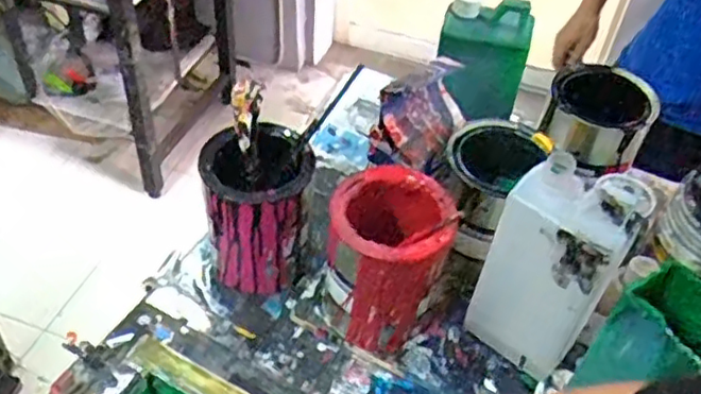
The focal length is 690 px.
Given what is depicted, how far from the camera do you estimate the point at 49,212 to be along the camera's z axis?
2087mm

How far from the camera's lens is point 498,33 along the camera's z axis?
2.425 ft

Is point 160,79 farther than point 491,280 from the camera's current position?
Yes

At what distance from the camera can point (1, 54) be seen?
6.609 ft

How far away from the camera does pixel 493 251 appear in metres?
0.604

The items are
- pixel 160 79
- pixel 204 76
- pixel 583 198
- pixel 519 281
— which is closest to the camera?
pixel 583 198

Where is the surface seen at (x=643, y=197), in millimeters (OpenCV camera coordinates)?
(292, 0, 697)

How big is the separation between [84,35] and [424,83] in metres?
1.579

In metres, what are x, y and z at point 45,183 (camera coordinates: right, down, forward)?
(-0.916, -0.041, 2.052)

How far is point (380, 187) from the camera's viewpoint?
2.086 feet

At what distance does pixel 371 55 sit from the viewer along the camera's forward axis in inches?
101.07

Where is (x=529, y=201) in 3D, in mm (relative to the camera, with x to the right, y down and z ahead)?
(142, 3, 553)

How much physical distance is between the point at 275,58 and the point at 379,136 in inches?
70.00

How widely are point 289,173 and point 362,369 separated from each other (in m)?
0.206

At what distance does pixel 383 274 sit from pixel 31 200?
1.788 m

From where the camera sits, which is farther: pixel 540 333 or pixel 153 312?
pixel 153 312

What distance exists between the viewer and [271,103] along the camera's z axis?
92.51 inches

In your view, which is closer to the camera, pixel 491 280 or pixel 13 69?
pixel 491 280

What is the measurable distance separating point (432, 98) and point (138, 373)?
1.240ft

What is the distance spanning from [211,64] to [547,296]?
1826 mm

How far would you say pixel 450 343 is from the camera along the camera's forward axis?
0.677 m

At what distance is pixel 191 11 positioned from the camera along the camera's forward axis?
192.9cm

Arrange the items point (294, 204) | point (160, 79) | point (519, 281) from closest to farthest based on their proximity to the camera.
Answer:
point (519, 281) < point (294, 204) < point (160, 79)
